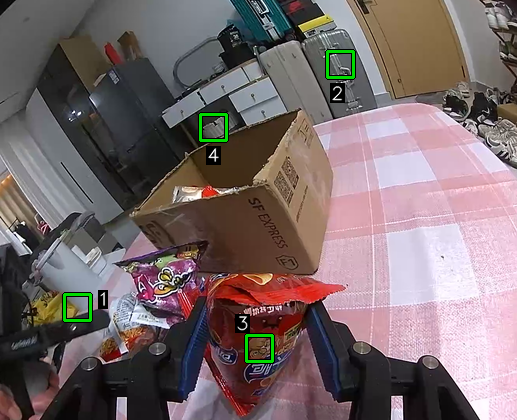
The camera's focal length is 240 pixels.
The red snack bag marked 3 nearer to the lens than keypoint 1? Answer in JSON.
{"value": true}
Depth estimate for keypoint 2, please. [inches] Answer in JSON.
{"value_in": 57.4}
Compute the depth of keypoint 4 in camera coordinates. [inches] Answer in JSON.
{"value_in": 82.7}
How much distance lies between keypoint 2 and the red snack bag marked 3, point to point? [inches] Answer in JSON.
{"value_in": 74.2}
